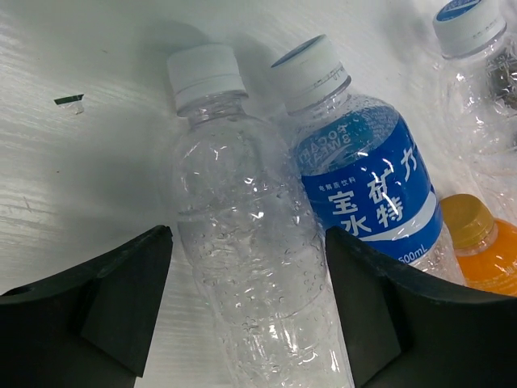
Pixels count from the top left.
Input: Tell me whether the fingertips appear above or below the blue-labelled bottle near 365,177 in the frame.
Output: In the frame, the fingertips are below the blue-labelled bottle near 365,177.
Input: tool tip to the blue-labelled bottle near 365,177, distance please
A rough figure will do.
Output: It's 6 centimetres.
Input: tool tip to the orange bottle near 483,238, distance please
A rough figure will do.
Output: It's 18 centimetres.
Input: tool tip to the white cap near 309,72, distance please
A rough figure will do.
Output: It's 8 centimetres.
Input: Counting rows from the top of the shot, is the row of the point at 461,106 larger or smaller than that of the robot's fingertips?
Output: The row number is smaller for the point at 461,106.
